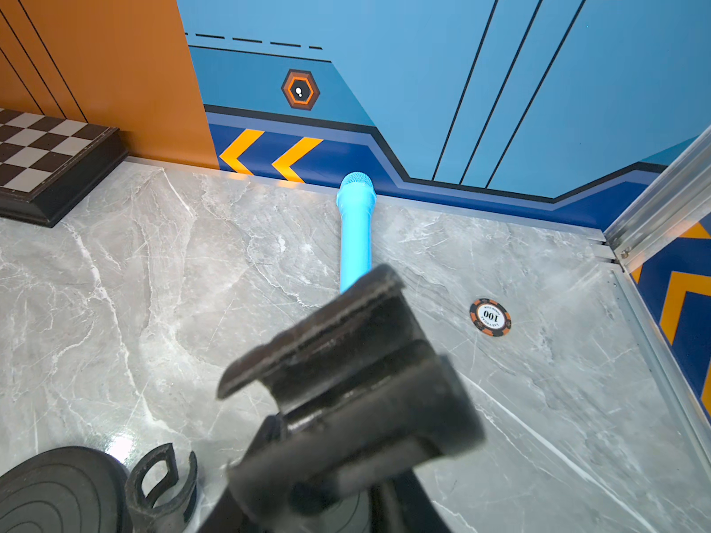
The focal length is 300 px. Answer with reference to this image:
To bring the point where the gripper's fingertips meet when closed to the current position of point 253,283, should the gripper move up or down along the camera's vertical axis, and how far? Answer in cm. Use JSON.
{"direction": "up", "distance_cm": 3.2}

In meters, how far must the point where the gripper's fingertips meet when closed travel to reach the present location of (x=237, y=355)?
0.203

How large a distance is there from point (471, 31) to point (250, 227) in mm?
305

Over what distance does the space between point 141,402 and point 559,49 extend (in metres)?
0.492

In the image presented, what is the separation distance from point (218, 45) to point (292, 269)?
25.5cm

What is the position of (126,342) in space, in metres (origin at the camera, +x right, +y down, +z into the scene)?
(-0.217, 0.067, 0.261)

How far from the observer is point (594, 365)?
31.5 centimetres

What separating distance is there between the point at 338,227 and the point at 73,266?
0.304 metres

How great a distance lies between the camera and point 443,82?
0.340 m

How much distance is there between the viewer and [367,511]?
2.84 inches

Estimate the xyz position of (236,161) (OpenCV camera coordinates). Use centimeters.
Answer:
(-18.5, -15.1, 43.8)

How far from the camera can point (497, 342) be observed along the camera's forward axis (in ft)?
1.031

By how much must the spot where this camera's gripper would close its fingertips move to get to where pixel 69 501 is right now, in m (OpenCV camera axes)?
(-0.178, 0.095, 0.083)

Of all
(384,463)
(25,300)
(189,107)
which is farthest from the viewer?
(189,107)

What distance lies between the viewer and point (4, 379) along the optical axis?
0.228 metres

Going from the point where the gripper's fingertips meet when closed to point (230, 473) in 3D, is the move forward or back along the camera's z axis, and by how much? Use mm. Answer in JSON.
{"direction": "back", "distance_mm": 32}

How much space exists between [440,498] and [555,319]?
0.211 metres

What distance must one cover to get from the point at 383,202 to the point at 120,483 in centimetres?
37.6

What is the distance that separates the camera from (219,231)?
0.353 meters

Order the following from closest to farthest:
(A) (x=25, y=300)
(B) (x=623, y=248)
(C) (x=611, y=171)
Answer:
(A) (x=25, y=300)
(C) (x=611, y=171)
(B) (x=623, y=248)

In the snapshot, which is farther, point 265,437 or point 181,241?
point 181,241

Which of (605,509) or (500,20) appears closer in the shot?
(605,509)

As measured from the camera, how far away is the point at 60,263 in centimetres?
29.8

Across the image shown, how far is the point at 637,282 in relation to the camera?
44.4cm

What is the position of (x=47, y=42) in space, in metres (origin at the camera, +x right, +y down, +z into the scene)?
(-0.388, -0.264, 0.330)

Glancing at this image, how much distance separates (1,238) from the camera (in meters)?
0.306
